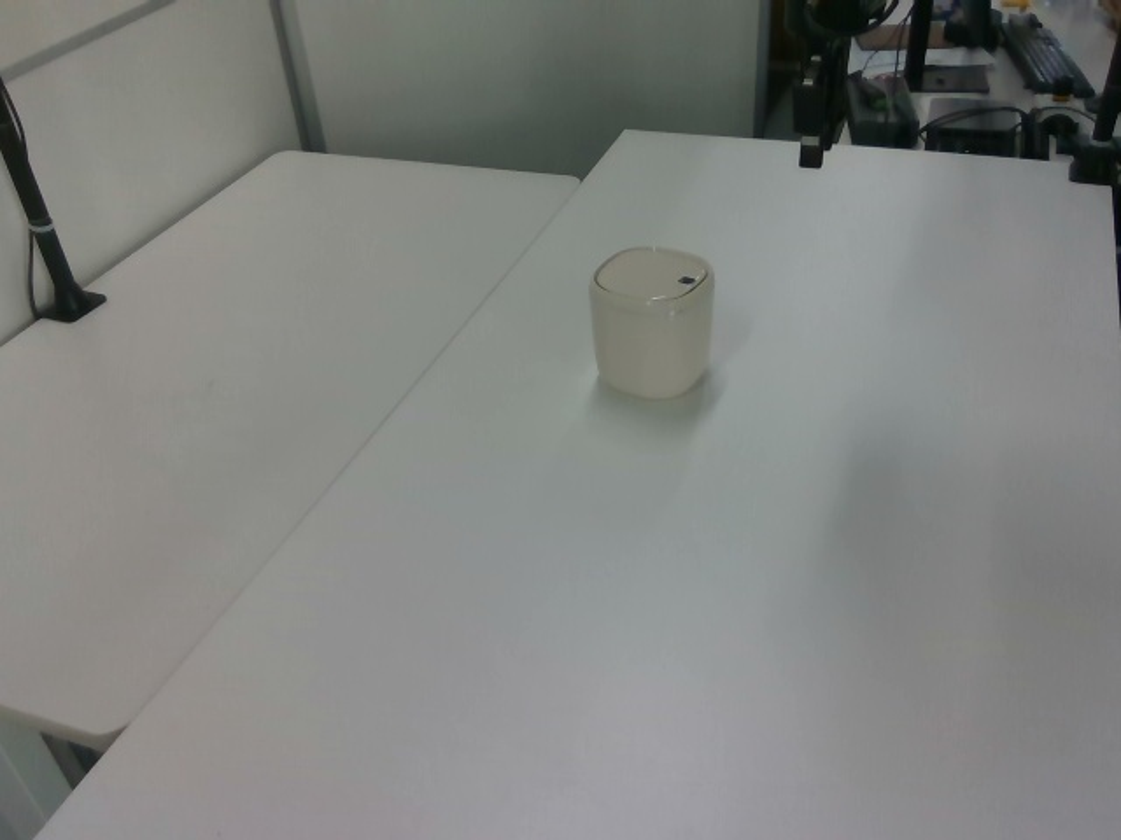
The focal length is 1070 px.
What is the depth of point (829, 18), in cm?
92.1
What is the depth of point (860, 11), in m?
0.925
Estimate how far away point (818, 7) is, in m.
0.918
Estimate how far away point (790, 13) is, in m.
0.940
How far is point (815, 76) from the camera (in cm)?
93.6
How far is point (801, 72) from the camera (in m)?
0.974
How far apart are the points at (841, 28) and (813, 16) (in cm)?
2.7
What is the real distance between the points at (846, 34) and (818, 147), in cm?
10.9
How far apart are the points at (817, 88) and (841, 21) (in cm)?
5.9
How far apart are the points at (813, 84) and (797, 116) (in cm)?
3.6
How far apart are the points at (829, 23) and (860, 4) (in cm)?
3.1
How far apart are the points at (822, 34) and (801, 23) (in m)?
0.021
